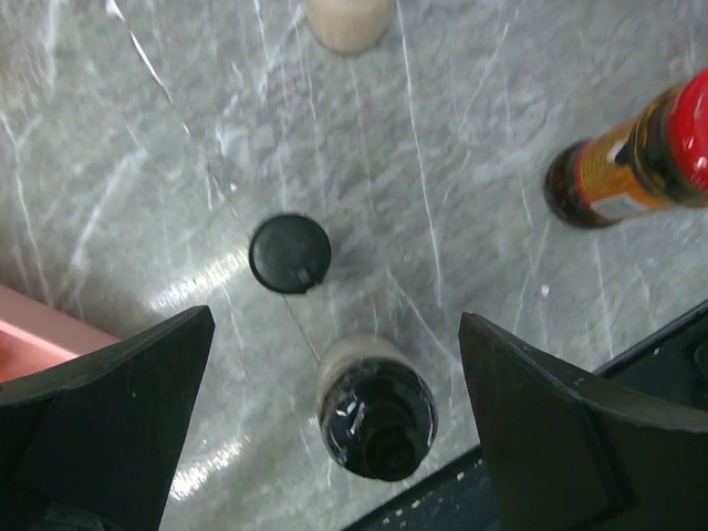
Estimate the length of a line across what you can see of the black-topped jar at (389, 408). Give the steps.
Real span ≈ 5.7 cm
Edge pixels: (318, 408), (434, 408)
Span in pixels = 434 − 318 = 116 px
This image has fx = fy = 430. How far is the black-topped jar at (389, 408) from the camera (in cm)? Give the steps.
Depth = focal length × real span ÷ span in pixels = 430 × 5.7 ÷ 116 = 21.1 cm
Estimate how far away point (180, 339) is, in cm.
12.3
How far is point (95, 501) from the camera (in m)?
0.08
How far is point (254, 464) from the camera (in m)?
0.31
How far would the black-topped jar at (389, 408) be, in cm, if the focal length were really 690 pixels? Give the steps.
Depth = focal length × real span ÷ span in pixels = 690 × 5.7 ÷ 116 = 33.9 cm
